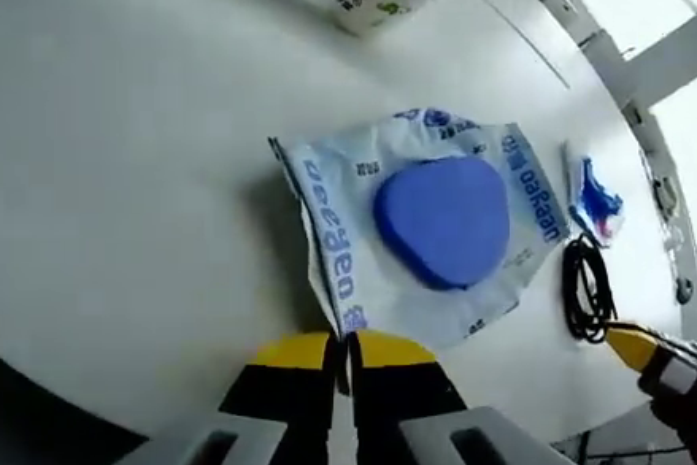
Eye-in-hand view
[request] If the camera photo were rotated 180 degrees, which side of the blue oval lid at (x=443, y=222) would the small blue packet at (x=596, y=195) appear on: left or right?
[reply] Left.
[request] In a depth map where nearer surfaces are rendered brighter, which of the blue oval lid at (x=443, y=222) or the small blue packet at (x=596, y=195) would appear brighter?
[reply] The blue oval lid.
[request] To set a cup at the far right of the pair in the image, next to which object should it go, the small blue packet at (x=596, y=195) or the blue oval lid at (x=443, y=222)?
[reply] The small blue packet.
